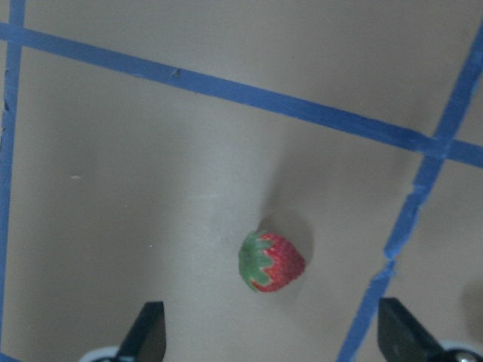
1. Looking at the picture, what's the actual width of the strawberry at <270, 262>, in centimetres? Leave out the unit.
3.0
